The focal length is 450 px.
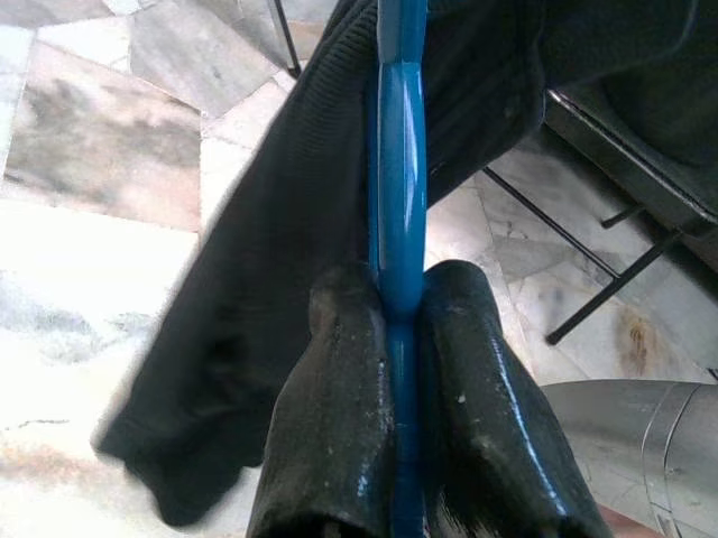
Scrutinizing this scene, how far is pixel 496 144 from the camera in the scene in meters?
0.142

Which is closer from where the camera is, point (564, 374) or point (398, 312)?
point (398, 312)

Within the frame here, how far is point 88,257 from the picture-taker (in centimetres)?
69.7

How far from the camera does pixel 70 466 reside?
22.95 inches

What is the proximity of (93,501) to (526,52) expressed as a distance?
2.319 ft

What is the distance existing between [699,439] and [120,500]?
2.141 ft

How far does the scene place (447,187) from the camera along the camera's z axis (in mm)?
153

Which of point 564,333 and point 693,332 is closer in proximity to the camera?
point 564,333

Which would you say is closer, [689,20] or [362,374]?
[362,374]

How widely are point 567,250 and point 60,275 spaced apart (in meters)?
1.022

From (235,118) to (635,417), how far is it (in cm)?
86.2

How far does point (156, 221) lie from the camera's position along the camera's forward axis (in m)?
0.760

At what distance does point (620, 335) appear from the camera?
38.84 inches

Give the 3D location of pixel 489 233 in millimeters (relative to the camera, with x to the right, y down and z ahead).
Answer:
(290, -85, 996)

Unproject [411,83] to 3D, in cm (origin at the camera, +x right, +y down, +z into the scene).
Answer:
(1.0, -3.5, 8.4)

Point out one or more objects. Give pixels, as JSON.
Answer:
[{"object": "blue hanger", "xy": [399, 202]}]

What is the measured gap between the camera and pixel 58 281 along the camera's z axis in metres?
0.669

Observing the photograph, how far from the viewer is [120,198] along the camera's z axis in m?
0.756
